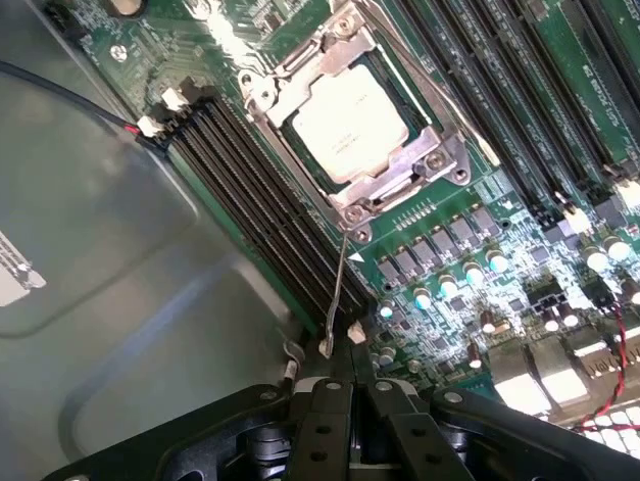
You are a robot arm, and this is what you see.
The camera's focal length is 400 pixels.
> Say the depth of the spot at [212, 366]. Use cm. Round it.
About 18 cm from the camera.
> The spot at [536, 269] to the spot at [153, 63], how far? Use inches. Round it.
The distance is about 9 in.
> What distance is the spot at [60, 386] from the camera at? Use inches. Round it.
Roughly 5 in.
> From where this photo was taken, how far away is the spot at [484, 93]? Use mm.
I'd estimate 169 mm.
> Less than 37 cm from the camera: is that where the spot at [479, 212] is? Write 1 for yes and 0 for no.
1
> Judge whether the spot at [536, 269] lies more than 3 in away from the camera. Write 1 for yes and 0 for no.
1
